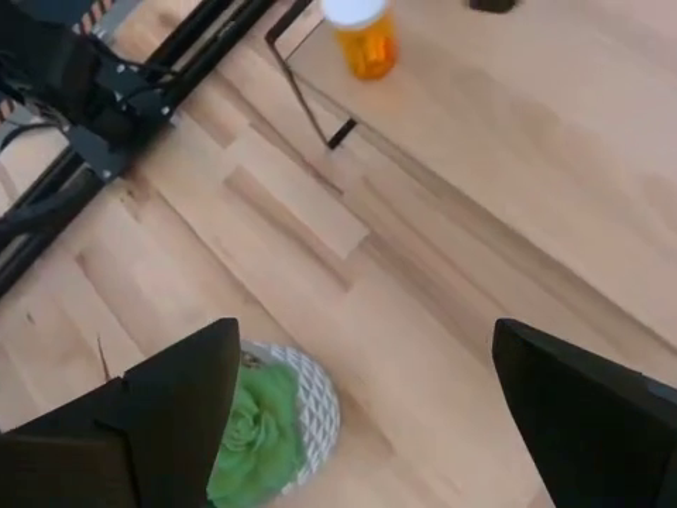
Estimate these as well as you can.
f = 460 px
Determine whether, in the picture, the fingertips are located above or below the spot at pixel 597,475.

above

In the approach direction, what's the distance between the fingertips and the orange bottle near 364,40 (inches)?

~9.6 inches

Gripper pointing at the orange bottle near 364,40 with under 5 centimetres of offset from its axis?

no

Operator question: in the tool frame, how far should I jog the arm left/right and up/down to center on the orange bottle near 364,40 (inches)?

right: 0.5 inches; up: 3.3 inches

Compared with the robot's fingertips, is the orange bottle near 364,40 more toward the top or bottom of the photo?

top

